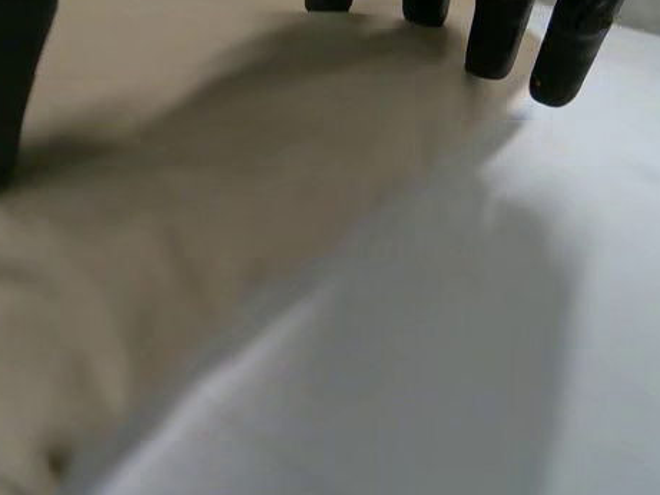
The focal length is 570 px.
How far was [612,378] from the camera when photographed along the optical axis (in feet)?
0.705

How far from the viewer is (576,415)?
19.7cm

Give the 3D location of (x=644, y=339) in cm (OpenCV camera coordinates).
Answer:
(12.9, 3.8, 23.4)

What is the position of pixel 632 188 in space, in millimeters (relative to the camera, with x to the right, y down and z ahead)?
(169, -33, 317)

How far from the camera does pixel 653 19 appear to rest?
19.92 inches

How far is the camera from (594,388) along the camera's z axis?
0.686ft

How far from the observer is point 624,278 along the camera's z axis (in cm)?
25.9

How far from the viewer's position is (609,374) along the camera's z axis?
8.49 inches

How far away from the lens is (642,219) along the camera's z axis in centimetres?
29.6

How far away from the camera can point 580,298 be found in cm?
24.3

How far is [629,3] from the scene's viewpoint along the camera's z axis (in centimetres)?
51.5

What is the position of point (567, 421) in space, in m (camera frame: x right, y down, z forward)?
(0.081, 0.059, 0.195)
